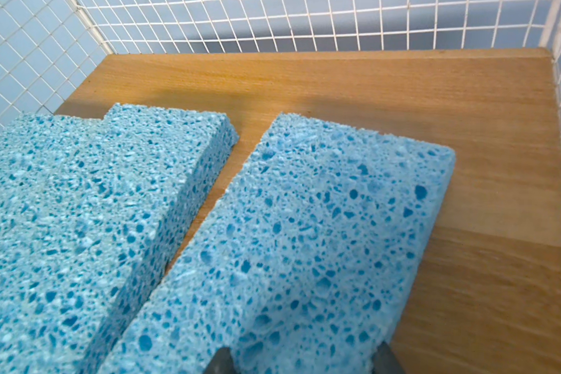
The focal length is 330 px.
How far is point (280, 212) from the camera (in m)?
0.120
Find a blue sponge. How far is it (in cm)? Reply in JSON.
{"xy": [288, 283], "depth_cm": 10.5}
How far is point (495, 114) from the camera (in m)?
0.147
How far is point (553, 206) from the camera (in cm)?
12.0
